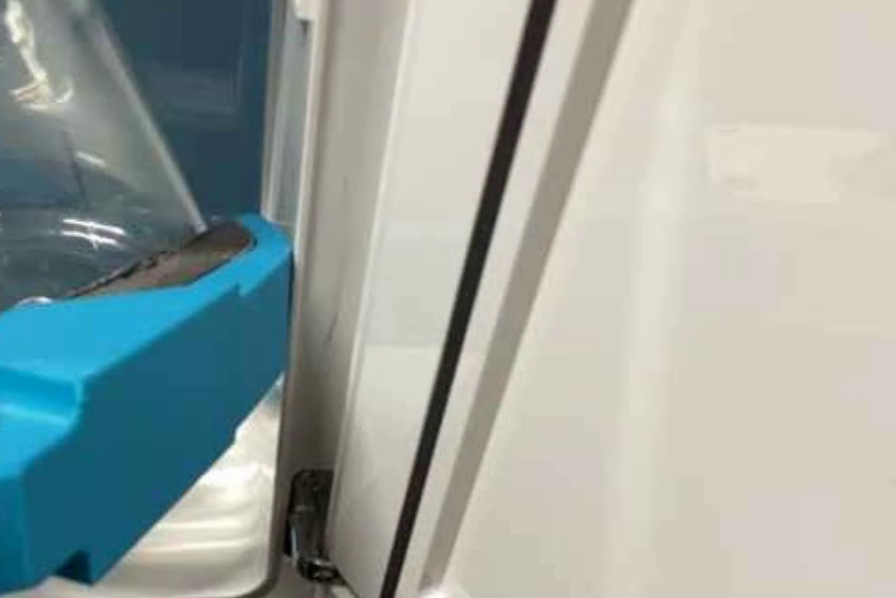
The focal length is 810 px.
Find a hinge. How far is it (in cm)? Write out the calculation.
Position in the image: (310, 483)
Endpoints: (307, 470), (315, 581)
Size in the image = √((315 − 307)² + (581 − 470)²) = 111 px
True size ≈ 2.8 cm
Distance = focal length × true size / size in the image = 810 × 2.8 / 111 = 20.4 cm
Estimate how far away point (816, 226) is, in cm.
8.9
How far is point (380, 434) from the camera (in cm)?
17.0
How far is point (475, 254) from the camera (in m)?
0.13
